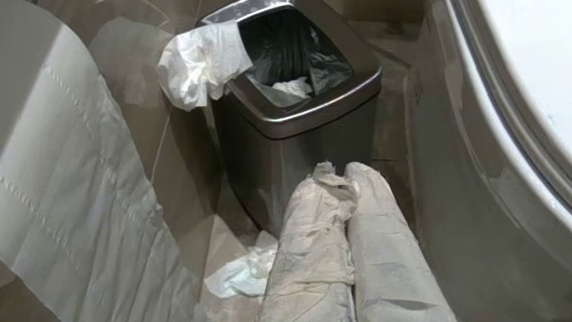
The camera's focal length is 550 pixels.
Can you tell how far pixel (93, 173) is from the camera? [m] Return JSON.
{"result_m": 0.24}

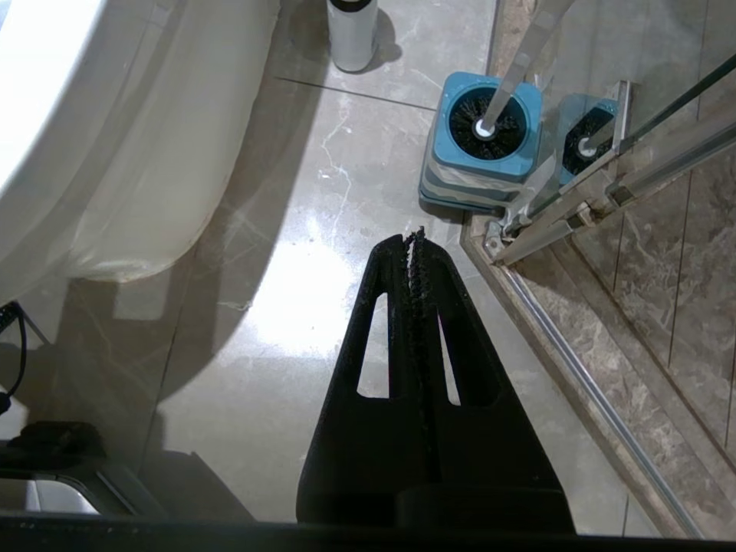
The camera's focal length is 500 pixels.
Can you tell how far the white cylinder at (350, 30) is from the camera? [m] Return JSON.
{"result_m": 0.52}

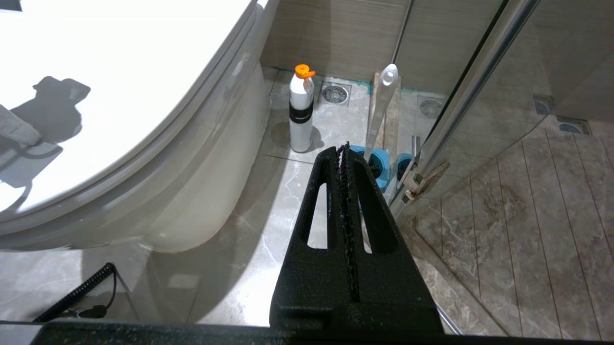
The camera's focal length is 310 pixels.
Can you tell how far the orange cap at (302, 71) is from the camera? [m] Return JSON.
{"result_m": 0.62}

